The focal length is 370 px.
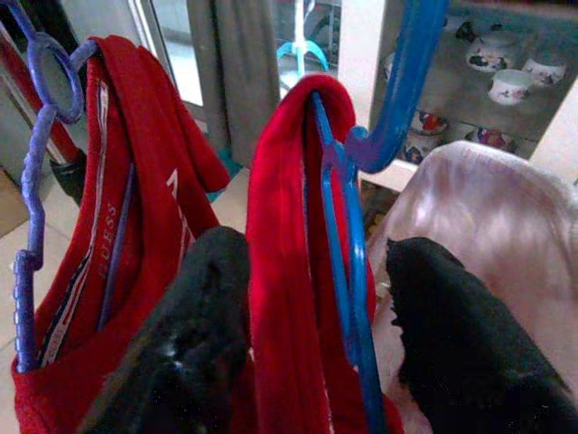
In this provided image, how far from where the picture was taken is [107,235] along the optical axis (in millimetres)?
242

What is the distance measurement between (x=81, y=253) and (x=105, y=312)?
4.0cm

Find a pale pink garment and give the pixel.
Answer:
[488,208]

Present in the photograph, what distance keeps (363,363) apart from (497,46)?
2.144 feet

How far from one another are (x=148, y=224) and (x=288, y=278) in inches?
6.47

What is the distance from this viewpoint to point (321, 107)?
164 mm

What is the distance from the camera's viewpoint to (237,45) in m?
0.931

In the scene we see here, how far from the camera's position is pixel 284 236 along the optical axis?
163 mm

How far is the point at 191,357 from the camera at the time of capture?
60mm

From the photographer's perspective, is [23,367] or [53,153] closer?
[23,367]

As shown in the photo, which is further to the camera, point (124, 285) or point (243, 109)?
point (243, 109)

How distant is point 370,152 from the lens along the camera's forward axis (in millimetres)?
82

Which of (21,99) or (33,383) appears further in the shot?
(21,99)

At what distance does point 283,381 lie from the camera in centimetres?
14.2

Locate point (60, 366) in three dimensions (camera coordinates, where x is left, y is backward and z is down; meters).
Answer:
(0.116, -0.184, 0.079)

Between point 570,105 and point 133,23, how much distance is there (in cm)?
146.3

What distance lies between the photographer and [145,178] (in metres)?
0.277

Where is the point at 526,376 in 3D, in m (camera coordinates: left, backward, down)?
(-0.038, -0.057, 0.026)
